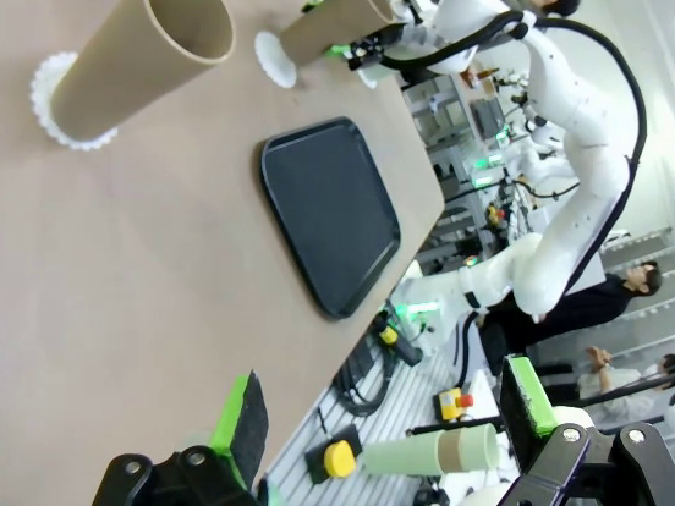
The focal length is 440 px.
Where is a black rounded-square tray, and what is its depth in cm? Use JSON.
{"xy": [331, 214], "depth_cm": 63.9}
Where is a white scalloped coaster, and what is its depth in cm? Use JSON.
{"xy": [43, 103], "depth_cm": 31.7}
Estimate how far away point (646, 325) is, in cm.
328.9
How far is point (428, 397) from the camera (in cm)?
106.5
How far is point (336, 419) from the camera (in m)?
0.751
